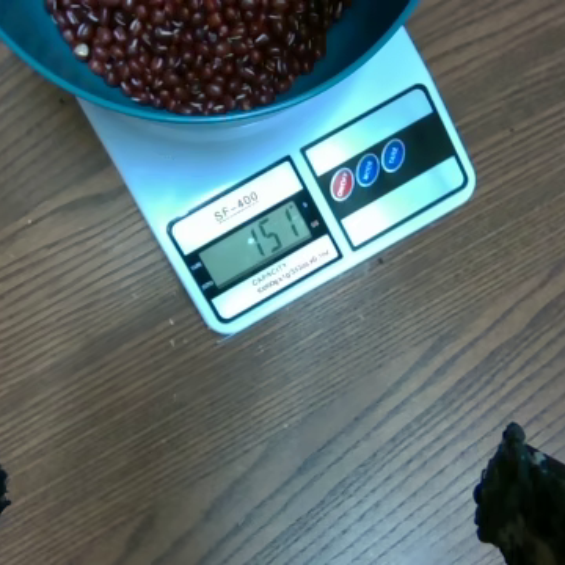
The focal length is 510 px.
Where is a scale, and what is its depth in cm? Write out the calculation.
Position in the image: (280, 195)
Edges: (149, 222), (426, 65)
Size in the image = √((426 − 149)² + (222 − 65)²) = 318 px
Physical size ≈ 15.1 cm
Distance = focal length × physical size / size in the image = 510 × 15.1 / 318 = 24.2 cm
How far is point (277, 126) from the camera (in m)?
0.24
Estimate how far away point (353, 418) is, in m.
0.27
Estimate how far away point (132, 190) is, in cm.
23.7
